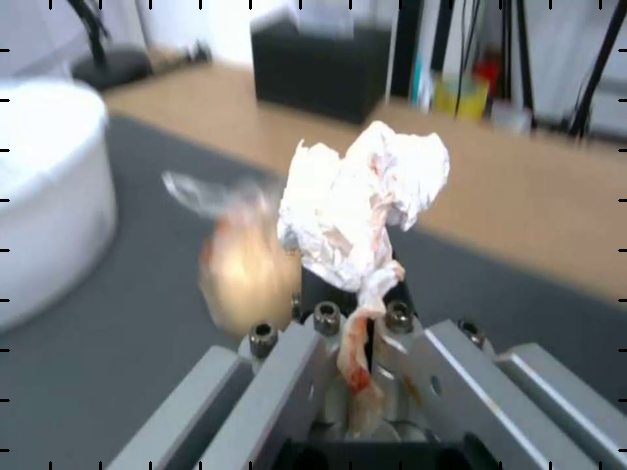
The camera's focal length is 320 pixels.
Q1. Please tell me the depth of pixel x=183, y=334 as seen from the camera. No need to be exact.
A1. 28 cm

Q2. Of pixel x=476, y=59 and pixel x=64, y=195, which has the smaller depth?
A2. pixel x=64, y=195

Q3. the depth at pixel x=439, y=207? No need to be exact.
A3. 38 cm

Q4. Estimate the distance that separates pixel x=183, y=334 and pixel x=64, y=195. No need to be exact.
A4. 13 cm

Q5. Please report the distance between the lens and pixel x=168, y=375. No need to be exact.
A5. 26 cm

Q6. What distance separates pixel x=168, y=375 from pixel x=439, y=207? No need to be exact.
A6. 31 cm

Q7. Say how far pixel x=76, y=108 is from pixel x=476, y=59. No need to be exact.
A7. 245 cm

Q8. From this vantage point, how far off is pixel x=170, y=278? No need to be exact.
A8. 32 cm

